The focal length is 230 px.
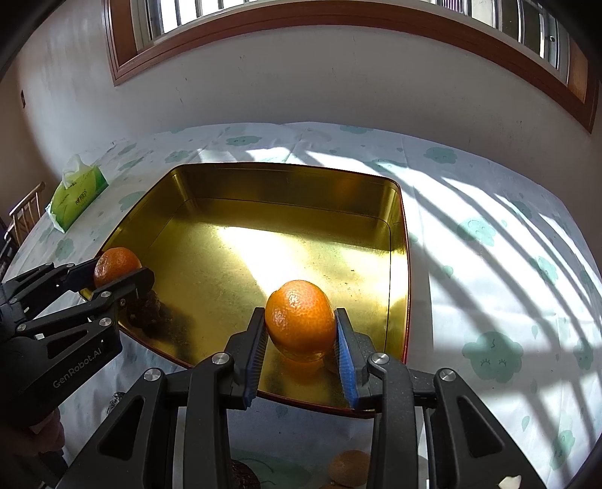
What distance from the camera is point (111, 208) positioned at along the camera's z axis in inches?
10.84

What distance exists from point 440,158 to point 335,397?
0.371 meters

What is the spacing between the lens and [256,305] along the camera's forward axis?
168 mm

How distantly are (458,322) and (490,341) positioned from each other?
0.037 metres

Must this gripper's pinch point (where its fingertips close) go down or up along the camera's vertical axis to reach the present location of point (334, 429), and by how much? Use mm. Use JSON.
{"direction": "down", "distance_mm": 69}

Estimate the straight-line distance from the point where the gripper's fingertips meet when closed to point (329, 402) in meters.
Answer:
0.057

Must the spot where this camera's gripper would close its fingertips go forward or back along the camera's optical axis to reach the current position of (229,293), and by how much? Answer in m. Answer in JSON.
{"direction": "forward", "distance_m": 0.046}

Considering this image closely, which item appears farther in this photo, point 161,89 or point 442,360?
point 161,89

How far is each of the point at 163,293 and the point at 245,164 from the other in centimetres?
14.1

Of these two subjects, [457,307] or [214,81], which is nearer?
[457,307]

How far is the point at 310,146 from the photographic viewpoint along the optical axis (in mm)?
326

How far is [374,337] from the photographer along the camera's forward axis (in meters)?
0.147

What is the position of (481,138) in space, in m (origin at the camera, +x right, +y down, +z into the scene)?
(0.432, -0.279, 0.372)

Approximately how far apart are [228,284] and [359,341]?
4.95 inches

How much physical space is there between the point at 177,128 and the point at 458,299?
2.705 ft

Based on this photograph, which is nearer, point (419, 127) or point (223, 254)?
point (223, 254)

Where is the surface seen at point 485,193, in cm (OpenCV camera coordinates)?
(27.6, -9.2, 25.3)

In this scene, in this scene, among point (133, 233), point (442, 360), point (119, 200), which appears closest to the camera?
point (442, 360)

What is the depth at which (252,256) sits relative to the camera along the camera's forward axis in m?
0.197

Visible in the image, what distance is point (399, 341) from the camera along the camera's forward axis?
4.14 inches

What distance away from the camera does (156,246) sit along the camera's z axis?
212mm

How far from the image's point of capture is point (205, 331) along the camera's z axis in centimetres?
15.5

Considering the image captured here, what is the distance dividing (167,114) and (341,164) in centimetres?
64.8

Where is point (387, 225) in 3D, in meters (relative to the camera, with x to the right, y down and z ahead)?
(0.083, -0.029, 0.208)

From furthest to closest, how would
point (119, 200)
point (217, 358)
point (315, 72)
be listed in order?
point (315, 72)
point (119, 200)
point (217, 358)

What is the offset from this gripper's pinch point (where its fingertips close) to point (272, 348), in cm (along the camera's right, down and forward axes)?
(-1.9, 2.6, 1.7)

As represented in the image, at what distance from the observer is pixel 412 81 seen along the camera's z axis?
350 mm
